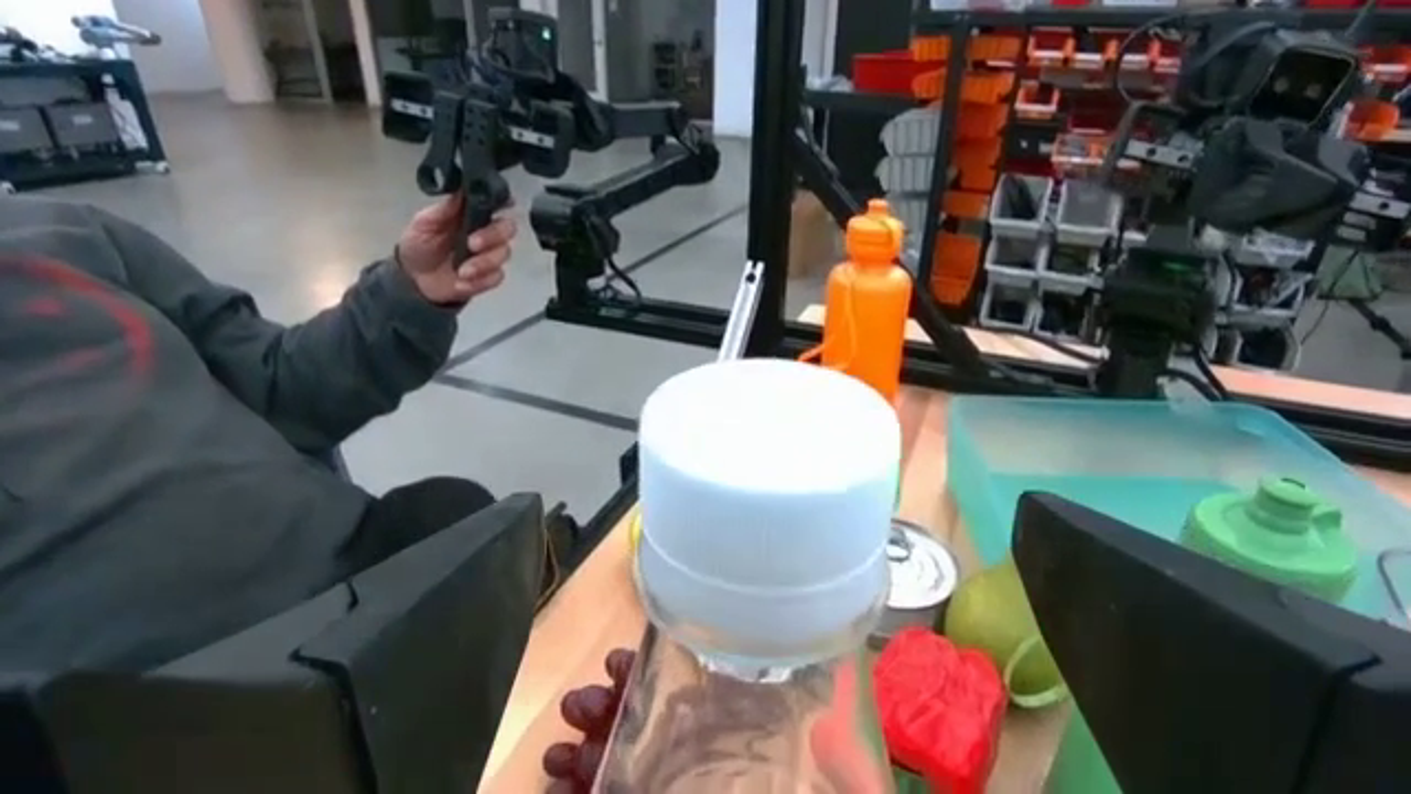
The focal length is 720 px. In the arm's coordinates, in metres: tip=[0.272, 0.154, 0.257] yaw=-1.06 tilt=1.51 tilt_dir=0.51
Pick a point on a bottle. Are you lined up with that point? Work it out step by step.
Bottle: pixel (759, 550)
Spot straight below the gripper: (778, 520)
Error right in the image ~ -0.005 m
Error up in the image ~ -0.028 m
Image right, in the arm's axes = (cos(yaw), sin(yaw)) = (cos(-1.06), sin(-1.06)) = (0.489, -0.872)
Image up, in the arm's axes = (-sin(yaw), cos(yaw)) = (0.872, 0.489)
Move = error right * image right + error up * image up = -0.005 * (0.489, -0.872) + (-0.028) * (0.872, 0.489) = (-0.027, -0.009) m
Goal = tip + move = (0.272, 0.154) + (-0.027, -0.009) = (0.245, 0.145) m
Length of the move = sqrt((-0.027)**2 + (-0.009)**2) = 0.028 m
Lined up (within 0.02 m)? 0.028 >= 0.02, so no
